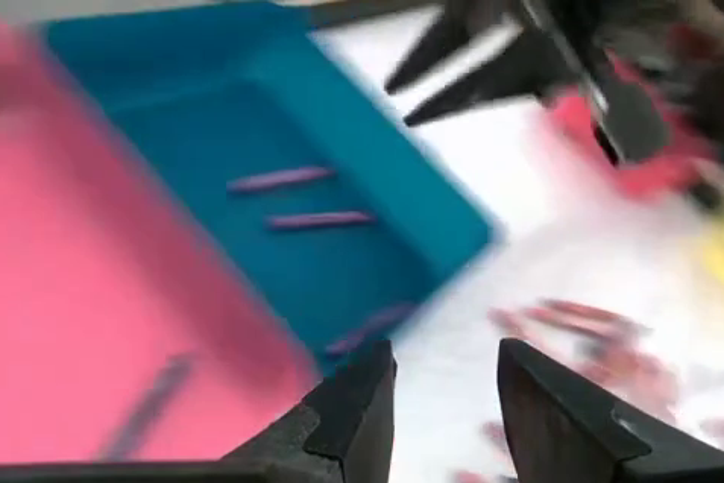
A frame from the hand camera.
(1) Would the purple crayon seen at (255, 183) survive a crop that discards everything to the left of the gripper?
Solution: No.
(2) Pushing it toward the image centre, which direction does the pink tray seen at (73, 283) go: right or left?
Solution: Right.
(3) If the right half of the photo were blacked out, could you still see the part of the blue tray seen at (211, 81)?
Solution: Yes.
(4) When adding a border on one side to centre the pink tray seen at (73, 283), which side is left without a border, right or left?
Solution: Right.
